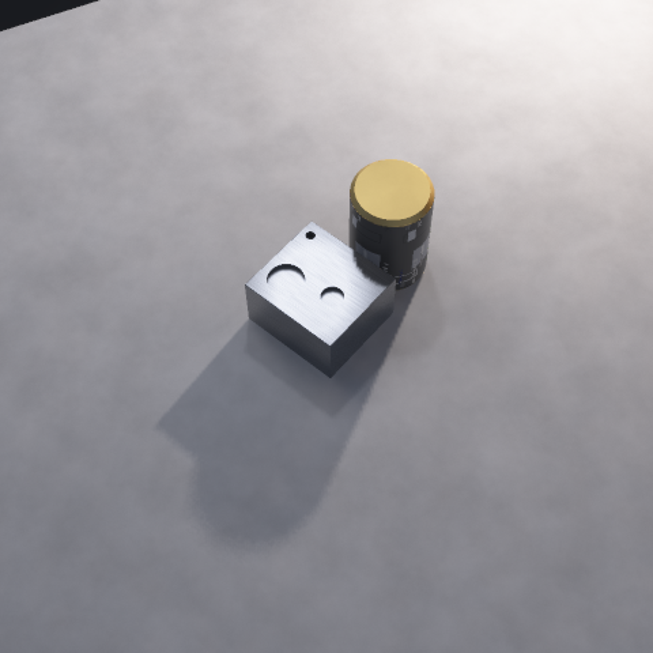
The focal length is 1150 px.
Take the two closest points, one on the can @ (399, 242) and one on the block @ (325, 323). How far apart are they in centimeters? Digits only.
0.5

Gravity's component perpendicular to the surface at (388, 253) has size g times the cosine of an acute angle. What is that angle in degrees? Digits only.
90

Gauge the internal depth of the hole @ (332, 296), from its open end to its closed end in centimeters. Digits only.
0.5

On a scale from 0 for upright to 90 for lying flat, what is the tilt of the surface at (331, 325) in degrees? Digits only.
90

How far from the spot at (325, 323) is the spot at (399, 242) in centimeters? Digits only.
9.6

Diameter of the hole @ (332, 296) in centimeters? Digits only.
2.1

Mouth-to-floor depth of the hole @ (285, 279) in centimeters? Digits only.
0.6

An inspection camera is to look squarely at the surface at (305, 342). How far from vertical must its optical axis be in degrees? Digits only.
90

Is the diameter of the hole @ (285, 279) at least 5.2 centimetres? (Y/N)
N

